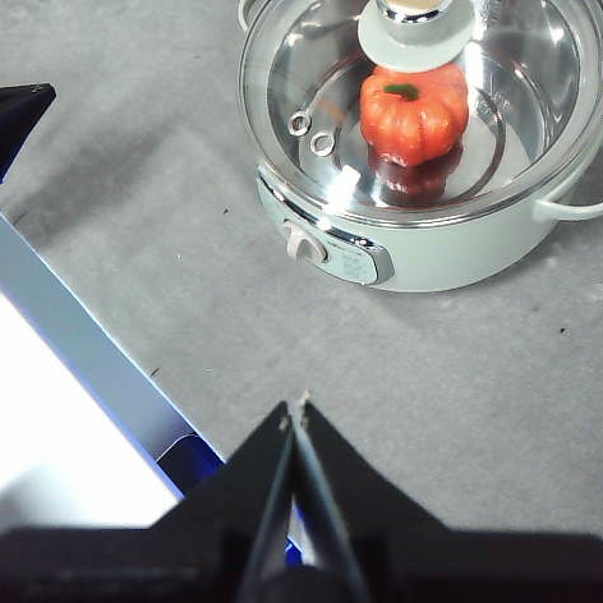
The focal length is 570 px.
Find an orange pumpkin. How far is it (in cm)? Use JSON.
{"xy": [413, 114], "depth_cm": 39.9}
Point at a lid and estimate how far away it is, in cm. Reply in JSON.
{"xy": [515, 77], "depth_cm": 44.5}
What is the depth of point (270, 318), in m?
0.488
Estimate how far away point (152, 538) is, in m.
0.056
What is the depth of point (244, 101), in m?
0.404
